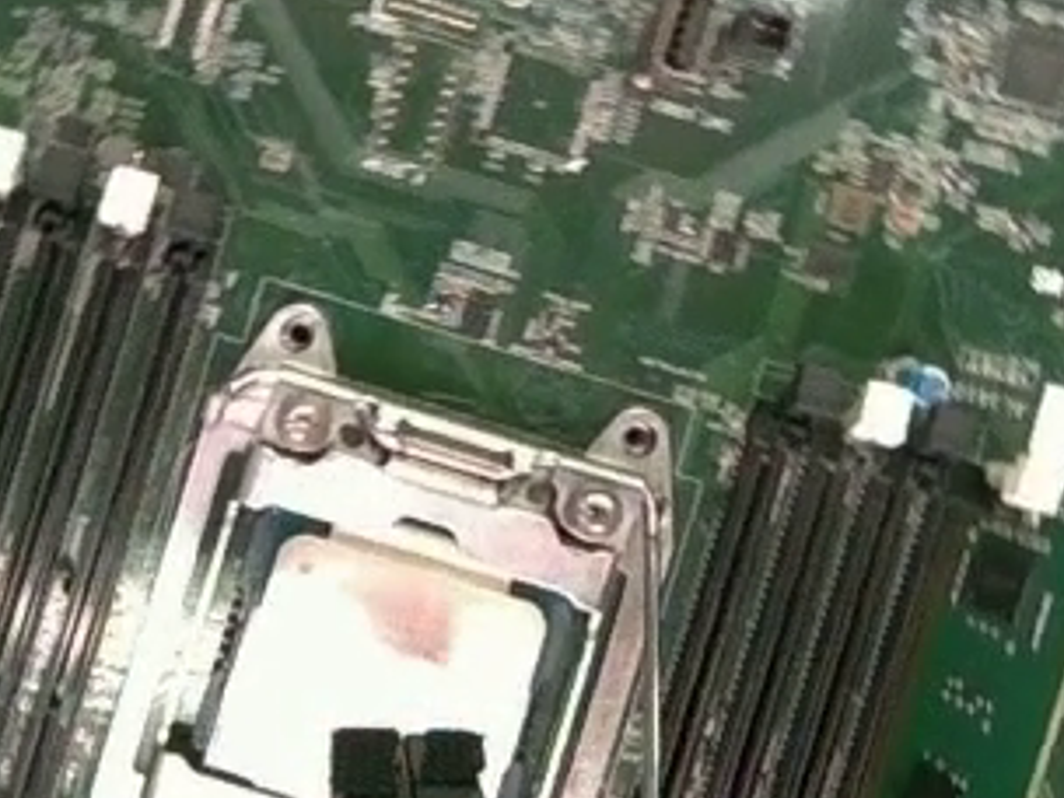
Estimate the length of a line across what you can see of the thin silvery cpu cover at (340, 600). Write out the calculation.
True size ≈ 8.0 cm
Edges: (146, 596), (664, 609)
Size in pixels = sqrt((664 - 146)^2 + (609 - 596)^2) = 518 px
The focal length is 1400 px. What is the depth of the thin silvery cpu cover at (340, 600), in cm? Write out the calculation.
Distance = focal length * true size / size in pixels = 1400 * 8.0 / 518 = 21.6 cm
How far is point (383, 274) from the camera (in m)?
0.219
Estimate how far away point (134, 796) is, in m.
0.216
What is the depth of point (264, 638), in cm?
21.0
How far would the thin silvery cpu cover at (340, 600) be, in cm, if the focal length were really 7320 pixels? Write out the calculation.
Distance = focal length * true size / size in pixels = 7320 * 8.0 / 518 = 113.1 cm
